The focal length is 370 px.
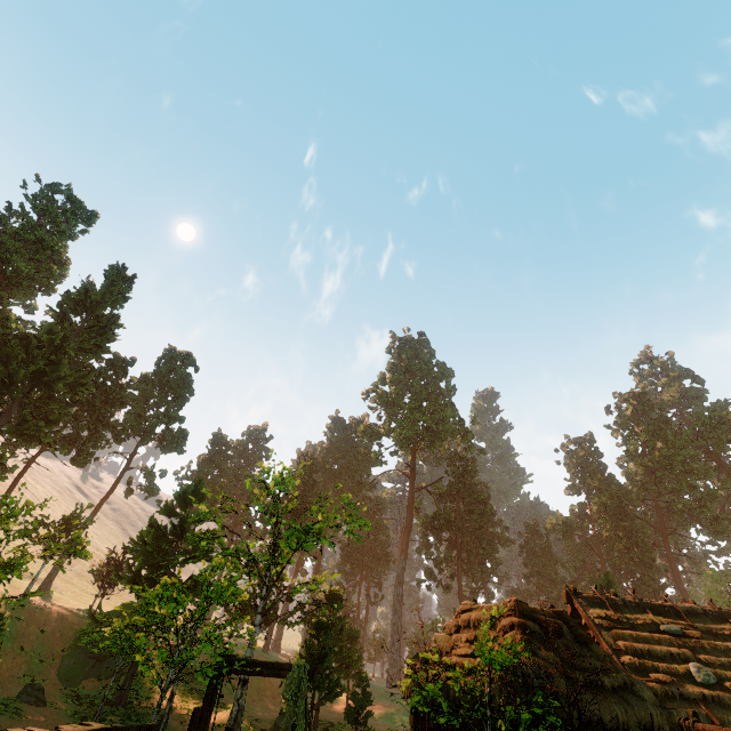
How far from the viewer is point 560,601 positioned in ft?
165

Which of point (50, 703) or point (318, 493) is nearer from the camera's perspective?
point (50, 703)

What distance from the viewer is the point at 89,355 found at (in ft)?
129

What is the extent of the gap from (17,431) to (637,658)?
4641cm

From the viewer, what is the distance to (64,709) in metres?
19.7

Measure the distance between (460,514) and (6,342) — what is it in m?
56.7

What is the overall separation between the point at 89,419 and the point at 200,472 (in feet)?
49.1

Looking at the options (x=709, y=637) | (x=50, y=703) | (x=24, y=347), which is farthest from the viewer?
(x=24, y=347)

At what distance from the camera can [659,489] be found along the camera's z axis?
55.9 metres

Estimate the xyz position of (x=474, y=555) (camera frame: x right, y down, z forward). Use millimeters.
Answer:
(14530, 25333, 48688)

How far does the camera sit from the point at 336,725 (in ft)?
87.5

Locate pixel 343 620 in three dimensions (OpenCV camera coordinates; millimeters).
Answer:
(-1782, 20429, 29250)

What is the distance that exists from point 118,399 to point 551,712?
47.7m

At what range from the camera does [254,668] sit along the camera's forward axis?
11.1 metres

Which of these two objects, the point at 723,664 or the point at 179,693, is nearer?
the point at 723,664

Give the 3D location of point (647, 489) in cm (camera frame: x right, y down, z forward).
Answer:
(4396, 1935, 5706)

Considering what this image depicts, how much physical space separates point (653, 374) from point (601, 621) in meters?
67.2

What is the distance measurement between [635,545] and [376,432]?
3812cm

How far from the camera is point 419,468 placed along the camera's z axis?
76.5 m

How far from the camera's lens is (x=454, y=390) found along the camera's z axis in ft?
198

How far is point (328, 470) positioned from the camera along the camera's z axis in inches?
2370

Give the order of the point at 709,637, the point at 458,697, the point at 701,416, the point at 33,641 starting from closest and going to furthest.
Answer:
1. the point at 458,697
2. the point at 709,637
3. the point at 33,641
4. the point at 701,416

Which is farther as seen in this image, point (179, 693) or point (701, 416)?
point (701, 416)
